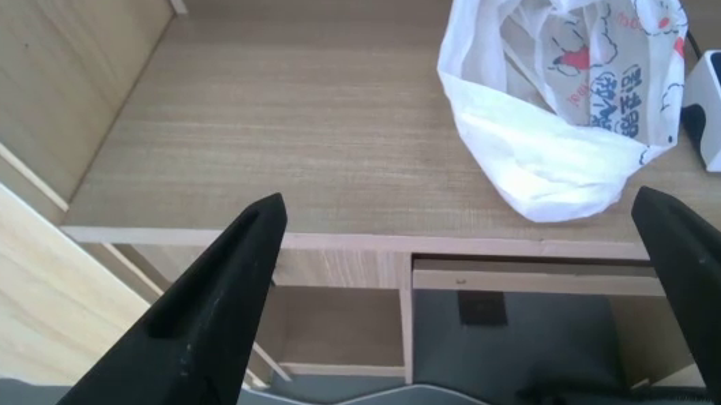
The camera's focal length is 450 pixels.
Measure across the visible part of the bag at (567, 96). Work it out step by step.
Actual span: about 21.0 cm
Endpoints: (449, 96), (680, 96)
Apparent span = 680 - 449 = 231 px
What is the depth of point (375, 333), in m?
0.96
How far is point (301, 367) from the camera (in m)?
0.94
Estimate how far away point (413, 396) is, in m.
1.00
